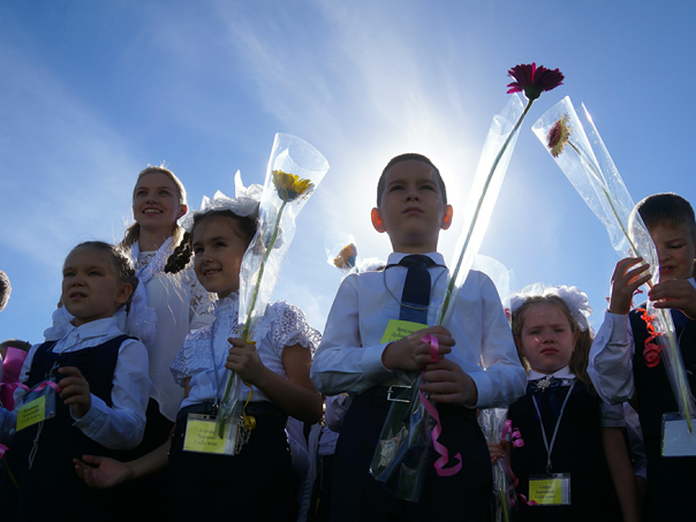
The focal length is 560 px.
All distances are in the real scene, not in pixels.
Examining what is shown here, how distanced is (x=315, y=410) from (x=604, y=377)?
136 cm

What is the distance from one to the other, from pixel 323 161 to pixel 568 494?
208cm

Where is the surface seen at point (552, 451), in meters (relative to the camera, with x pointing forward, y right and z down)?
(2.95, 1.08, 1.00)

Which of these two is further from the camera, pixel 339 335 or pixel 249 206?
pixel 249 206

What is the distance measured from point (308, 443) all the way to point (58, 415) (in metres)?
1.34

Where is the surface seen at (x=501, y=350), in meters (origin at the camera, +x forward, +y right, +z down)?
(2.15, 0.59, 0.35)

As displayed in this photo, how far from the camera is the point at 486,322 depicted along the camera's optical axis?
2.27m

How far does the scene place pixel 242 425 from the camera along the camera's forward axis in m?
2.35

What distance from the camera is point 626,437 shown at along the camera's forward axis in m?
2.98

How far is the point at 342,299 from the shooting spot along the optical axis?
7.72ft

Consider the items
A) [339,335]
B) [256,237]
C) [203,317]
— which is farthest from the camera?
[203,317]

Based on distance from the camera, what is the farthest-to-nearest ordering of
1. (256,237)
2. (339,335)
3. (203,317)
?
(203,317) → (256,237) → (339,335)

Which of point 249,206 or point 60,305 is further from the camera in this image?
point 60,305

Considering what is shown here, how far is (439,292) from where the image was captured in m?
2.21

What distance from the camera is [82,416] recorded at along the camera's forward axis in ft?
7.74

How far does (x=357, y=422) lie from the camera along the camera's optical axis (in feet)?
6.43

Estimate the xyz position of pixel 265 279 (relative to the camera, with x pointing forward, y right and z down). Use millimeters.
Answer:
(2657, -392, 88)

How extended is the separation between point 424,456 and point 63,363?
73.9 inches

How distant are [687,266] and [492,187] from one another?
1.30 metres

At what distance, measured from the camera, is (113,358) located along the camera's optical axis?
2743 mm

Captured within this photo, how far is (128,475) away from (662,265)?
8.87 ft

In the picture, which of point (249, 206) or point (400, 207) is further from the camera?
point (249, 206)

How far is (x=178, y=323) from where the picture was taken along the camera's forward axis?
341cm
